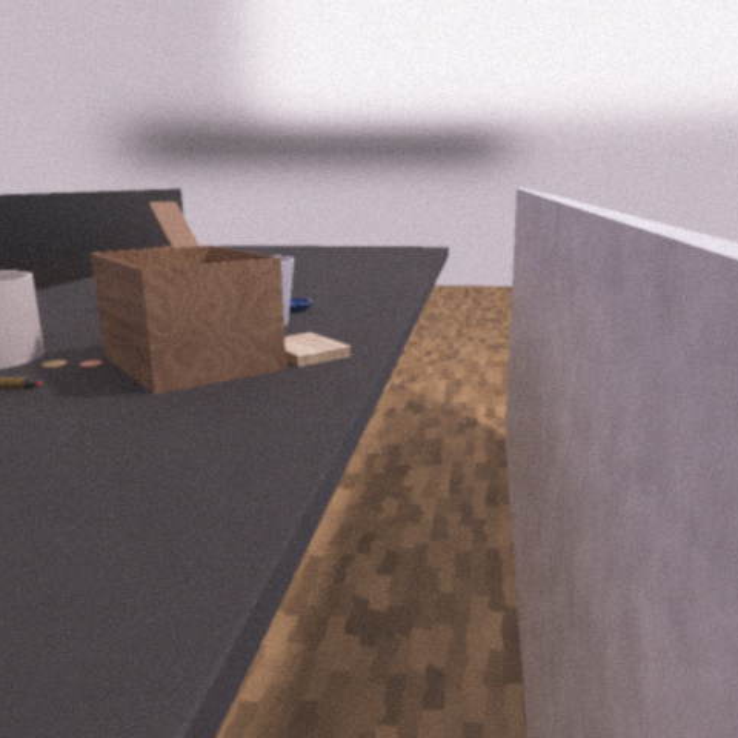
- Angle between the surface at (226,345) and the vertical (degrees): 0
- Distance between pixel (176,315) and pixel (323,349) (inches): 6.7
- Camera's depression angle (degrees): 16
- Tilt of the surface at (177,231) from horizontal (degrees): 49
